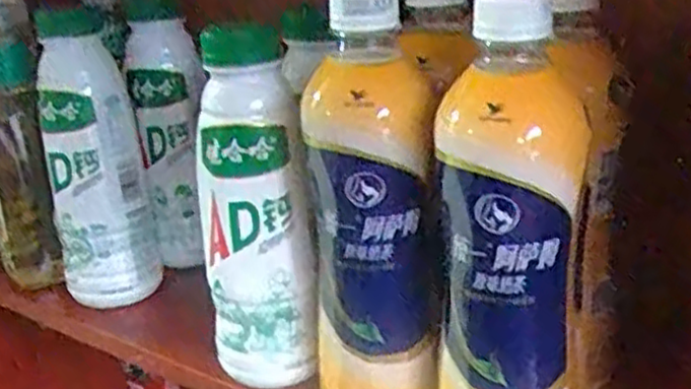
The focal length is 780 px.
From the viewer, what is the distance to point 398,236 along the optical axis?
1.185ft

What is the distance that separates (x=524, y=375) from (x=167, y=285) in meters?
0.30

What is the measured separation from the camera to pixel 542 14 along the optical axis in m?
0.30

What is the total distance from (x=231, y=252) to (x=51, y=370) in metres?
0.41

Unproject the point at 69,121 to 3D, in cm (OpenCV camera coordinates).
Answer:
(-17.3, -4.6, 49.4)

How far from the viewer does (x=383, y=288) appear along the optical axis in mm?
369

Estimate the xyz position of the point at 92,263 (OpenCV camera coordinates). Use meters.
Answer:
(-0.168, 0.046, 0.522)

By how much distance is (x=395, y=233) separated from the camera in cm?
36.0

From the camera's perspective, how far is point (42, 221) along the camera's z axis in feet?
2.03

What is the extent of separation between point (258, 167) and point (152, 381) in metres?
0.45

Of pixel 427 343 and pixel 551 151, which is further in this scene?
pixel 427 343

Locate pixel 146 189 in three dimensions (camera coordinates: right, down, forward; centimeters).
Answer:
(-13.6, -0.3, 53.9)

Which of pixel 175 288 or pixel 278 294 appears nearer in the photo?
pixel 278 294

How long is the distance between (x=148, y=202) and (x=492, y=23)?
31.2cm

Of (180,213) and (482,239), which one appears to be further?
(180,213)

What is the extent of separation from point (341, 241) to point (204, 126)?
0.09 m

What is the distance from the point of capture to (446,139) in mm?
319

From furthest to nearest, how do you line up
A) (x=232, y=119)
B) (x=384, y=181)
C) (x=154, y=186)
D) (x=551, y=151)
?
(x=154, y=186) > (x=232, y=119) > (x=384, y=181) > (x=551, y=151)

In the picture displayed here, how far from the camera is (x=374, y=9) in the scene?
33.3 centimetres

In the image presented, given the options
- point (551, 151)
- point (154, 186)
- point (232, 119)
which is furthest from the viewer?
point (154, 186)

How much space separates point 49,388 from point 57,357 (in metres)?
0.05

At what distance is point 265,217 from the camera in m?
0.40

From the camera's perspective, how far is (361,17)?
337 millimetres
